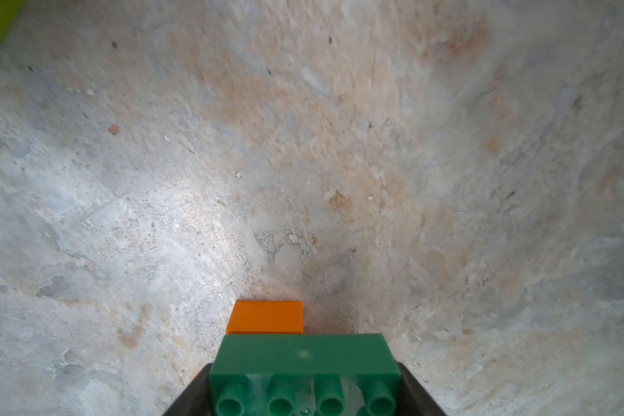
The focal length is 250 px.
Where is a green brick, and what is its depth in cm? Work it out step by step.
Pixel: (298, 387)
Opposite edges: (211, 387), (397, 387)
Size in the image = 397 - 211 = 186 px
Real size ≈ 5.9 cm
Distance = focal length × real size / size in the image = 250 × 5.9 / 186 = 7.9 cm
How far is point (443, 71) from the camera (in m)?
0.09
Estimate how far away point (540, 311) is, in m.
0.12
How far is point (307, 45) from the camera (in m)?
0.08
